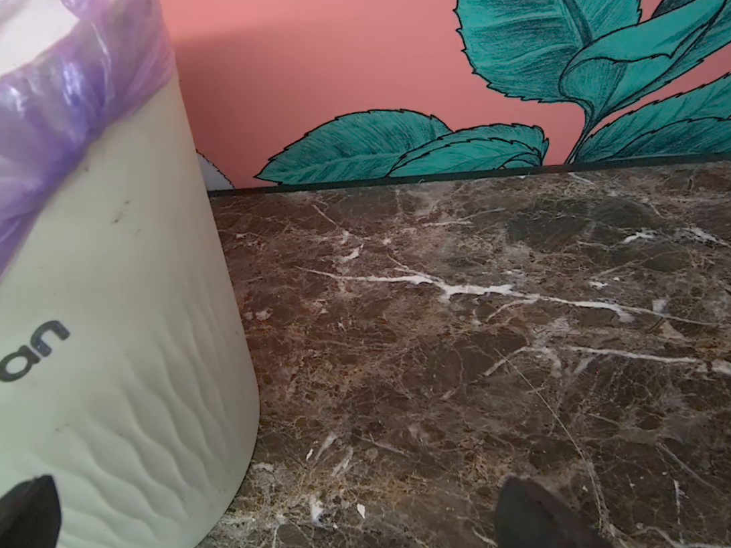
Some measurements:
i need the depth for the bin seen at (53, 320)
(in centimeters) No need to be exact. Just the number.
=> 12
What depth does the camera see the spot at pixel (18, 123) at (centimeters)? No need to be exact. Just the number.
=> 9
Find the depth of the spot at pixel (219, 292). (in centimeters) No need to be exact. Just the number.
=> 24
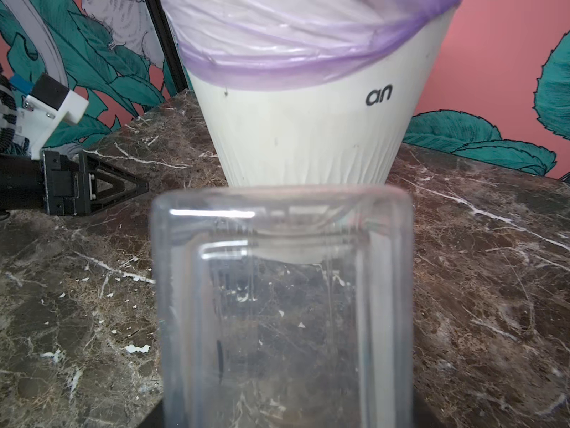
i need the depth for the spot at pixel (16, 393)
(in centimeters) No need to be exact. Just the number.
=> 27
What depth does the camera see the bin seen at (306, 141) at (centimeters)? No need to be exact. Just the number.
=> 20
Find the depth of the spot at pixel (187, 186). (in centimeters) No need to be exact. Just the number.
=> 48
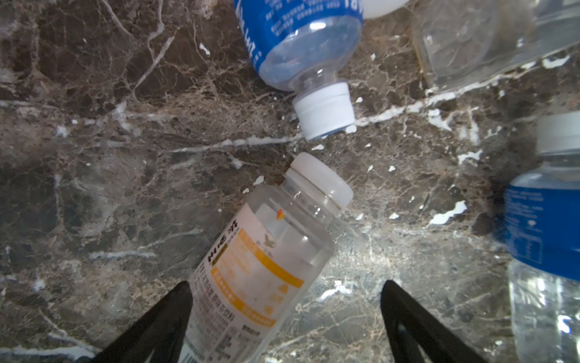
i need the depth for the spot at pixel (196, 11)
(in centimeters) No need to be exact. Just the number.
=> 15
What depth does the camera see the blue-labelled bottle seen at (301, 41) at (centimeters)? No need to be exact. Just the number.
=> 9
Find the depth of the white-and-yellow labelled bottle seen at (260, 261). (in centimeters) No need to be exact. Just the number.
=> 10
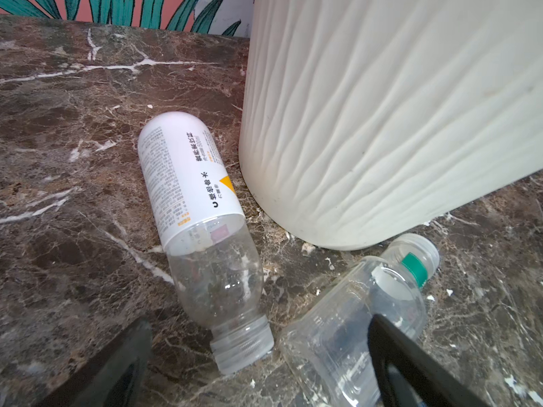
i need the depth for the green-cap bottle seen at (361, 317)
(in centimeters) No need to be exact. Just the number.
=> 16
What depth does the camera see the white-and-yellow bottle seen at (190, 183) at (centimeters)? No need to be exact. Just the number.
=> 16
Find the depth of the spot at pixel (319, 82). (in centimeters) No need to be exact. Just the number.
=> 12
